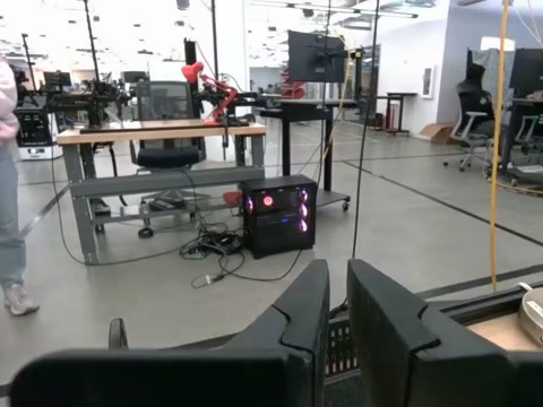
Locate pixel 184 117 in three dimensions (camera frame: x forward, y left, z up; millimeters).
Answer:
(2833, 648, 653)

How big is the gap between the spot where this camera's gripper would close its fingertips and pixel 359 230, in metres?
2.82

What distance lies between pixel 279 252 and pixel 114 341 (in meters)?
2.20

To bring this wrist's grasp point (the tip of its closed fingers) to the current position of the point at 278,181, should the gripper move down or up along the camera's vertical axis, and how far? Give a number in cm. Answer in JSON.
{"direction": "up", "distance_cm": 17.0}

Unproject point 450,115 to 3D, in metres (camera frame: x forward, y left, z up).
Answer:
(5.616, -2.859, 1.400)

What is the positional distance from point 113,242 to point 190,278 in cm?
86.4

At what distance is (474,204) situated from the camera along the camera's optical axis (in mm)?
3336

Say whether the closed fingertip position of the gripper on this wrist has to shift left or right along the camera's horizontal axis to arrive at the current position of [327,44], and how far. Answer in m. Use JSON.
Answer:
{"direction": "right", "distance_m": 0.366}

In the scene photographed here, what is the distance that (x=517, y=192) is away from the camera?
12.124 feet

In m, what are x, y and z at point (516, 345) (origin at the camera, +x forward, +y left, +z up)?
(0.344, -0.246, -0.143)

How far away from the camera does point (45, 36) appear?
180.25 inches

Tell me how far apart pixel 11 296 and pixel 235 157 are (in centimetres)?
173.0

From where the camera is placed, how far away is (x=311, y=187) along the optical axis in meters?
2.46

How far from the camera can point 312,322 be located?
0.07m

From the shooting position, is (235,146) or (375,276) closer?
(375,276)

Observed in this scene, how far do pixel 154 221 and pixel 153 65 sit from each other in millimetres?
2472

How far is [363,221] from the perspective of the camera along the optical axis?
3.02 metres

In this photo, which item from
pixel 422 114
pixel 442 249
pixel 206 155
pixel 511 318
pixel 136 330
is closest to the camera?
pixel 511 318

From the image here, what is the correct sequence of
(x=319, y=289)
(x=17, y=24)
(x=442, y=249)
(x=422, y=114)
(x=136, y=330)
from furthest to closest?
1. (x=422, y=114)
2. (x=17, y=24)
3. (x=442, y=249)
4. (x=136, y=330)
5. (x=319, y=289)

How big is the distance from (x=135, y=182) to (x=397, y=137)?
531.8 centimetres

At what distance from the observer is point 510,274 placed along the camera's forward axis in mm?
2142

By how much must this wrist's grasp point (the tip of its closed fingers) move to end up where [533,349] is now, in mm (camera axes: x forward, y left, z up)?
(230, -241, -126)

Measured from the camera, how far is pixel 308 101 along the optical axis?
104.14 inches

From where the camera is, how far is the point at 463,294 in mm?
1946

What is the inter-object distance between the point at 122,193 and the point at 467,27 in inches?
222.67

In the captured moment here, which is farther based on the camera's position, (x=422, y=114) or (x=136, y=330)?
(x=422, y=114)
